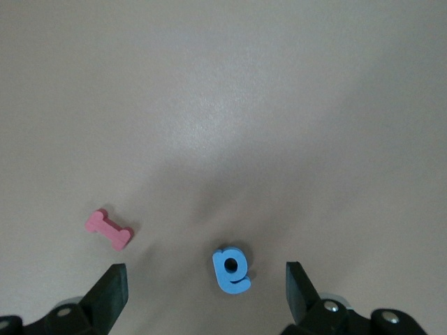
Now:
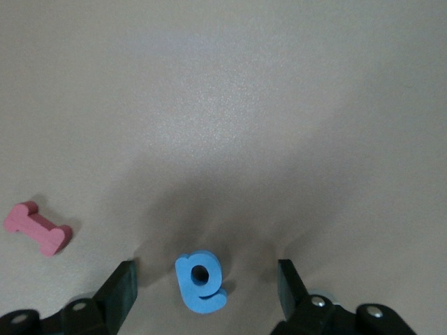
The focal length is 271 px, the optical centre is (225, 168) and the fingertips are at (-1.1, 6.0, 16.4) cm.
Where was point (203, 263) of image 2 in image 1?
[233, 256]
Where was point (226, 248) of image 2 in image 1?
[250, 245]
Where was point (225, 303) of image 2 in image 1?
[250, 286]
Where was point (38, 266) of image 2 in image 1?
[112, 258]
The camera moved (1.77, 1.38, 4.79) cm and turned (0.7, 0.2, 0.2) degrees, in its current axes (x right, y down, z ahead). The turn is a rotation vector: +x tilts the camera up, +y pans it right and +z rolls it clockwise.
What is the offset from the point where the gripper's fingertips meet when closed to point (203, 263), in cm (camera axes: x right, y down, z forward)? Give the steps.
In image 1: (233, 256)
Lens distortion: small
Without the rotation = (233, 256) rotated by (-0.7, -0.2, -0.2) degrees = (232, 260)
Parallax in x = 232 - 203 = 29 px
Pixels from centre = 232 - 225 = 7 px
Depth = (focal length * move right - pixels from centre * move ahead) / parallax = (271 * 1.77 - 7 * 4.79) / 29 = (479.67 - 33.53) / 29 = 446.14 / 29 = 15.4 cm
Right of the camera = (x - centre x) * depth / focal length = (203 - 225) * 15.4 / 271 = -1.3 cm
Down from the camera = (y - centre y) * depth / focal length = (263 - 168) * 15.4 / 271 = 5.4 cm
From the fingertips = (right, down, depth) - fingertips = (-1.3, 5.4, 15.4) - (-1.1, 6.0, 16.4) = (-0.2, -0.6, -1.0) cm
Between the fingers? yes
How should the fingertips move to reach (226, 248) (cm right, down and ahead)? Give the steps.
In image 1: (250, 245)
Lens distortion: small
Without the rotation = (250, 245) rotated by (-0.7, -0.2, -0.2) degrees = (249, 248)
Parallax in x = 249 - 226 = 23 px
Pixels from centre = 249 - 225 = 24 px
Depth = (focal length * move right - pixels from centre * move ahead) / parallax = (271 * 1.77 - 24 * 4.79) / 23 = (479.67 - 114.96) / 23 = 364.71 / 23 = 15.9 cm
Right of the camera = (x - centre x) * depth / focal length = (226 - 225) * 15.9 / 271 = 0.1 cm
Down from the camera = (y - centre y) * depth / focal length = (248 - 168) * 15.9 / 271 = 4.7 cm
From the fingertips = (right, down, depth) - fingertips = (0.1, 4.7, 15.9) - (-1.1, 6.0, 16.4) = (1.2, -1.3, -0.5) cm
Between the fingers? maybe
